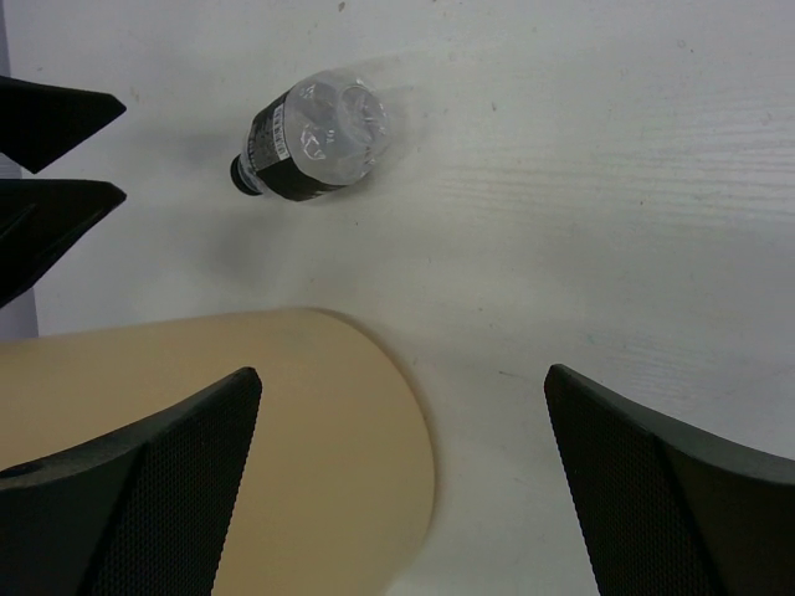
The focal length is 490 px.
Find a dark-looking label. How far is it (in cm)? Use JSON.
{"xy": [277, 170], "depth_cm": 28.6}
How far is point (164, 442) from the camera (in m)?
0.09
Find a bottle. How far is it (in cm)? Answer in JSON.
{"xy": [316, 142], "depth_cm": 25.9}
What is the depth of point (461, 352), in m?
0.29
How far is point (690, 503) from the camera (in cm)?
7.3
